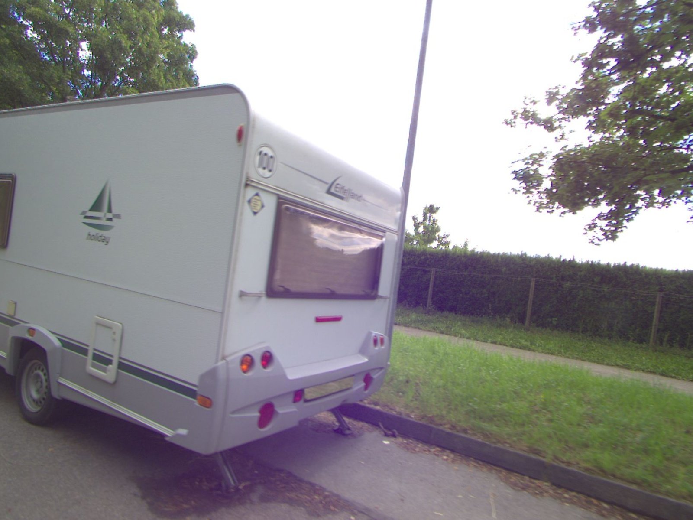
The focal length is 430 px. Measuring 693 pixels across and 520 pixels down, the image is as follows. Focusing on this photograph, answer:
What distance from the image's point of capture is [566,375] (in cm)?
577

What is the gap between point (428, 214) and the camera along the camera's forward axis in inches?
794

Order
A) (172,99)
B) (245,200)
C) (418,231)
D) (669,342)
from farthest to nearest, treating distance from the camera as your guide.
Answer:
(418,231) → (669,342) → (172,99) → (245,200)

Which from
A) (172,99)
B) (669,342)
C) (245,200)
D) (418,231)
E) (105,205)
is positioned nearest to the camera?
(245,200)

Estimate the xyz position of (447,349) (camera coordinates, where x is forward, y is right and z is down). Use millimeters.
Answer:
(6728, 1625, 1386)

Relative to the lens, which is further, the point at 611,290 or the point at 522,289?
the point at 522,289

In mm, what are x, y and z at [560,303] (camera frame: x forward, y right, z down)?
(12676, 6526, 1271)

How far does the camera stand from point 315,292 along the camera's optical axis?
3.08 meters

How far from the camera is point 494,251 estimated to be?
541 inches

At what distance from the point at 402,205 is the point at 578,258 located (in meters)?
10.7

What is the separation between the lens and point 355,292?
3553mm

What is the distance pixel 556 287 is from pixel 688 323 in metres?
3.38

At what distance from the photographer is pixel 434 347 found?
267 inches

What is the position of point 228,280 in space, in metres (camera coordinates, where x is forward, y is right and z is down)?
(2.44, -0.66, 0.11)

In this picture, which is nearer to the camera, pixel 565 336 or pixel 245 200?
pixel 245 200

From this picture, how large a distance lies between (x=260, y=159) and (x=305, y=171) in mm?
428

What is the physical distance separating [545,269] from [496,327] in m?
2.28

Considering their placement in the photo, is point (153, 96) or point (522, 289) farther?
point (522, 289)

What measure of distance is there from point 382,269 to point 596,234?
5.39 meters

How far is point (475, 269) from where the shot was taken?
1405cm

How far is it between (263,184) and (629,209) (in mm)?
6466

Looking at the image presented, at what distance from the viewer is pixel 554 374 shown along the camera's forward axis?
6.05 meters

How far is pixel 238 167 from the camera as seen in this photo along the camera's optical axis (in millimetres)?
2464
